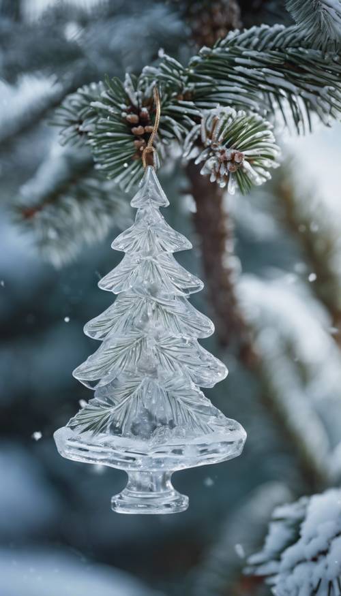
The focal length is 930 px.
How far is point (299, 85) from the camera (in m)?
0.319
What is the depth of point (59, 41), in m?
0.444
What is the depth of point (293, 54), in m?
0.315
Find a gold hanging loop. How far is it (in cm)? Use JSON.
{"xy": [154, 130], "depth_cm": 30.1}
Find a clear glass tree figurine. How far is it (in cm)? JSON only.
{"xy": [150, 370], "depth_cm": 31.1}
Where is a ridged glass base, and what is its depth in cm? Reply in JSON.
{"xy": [151, 463], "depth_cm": 29.4}
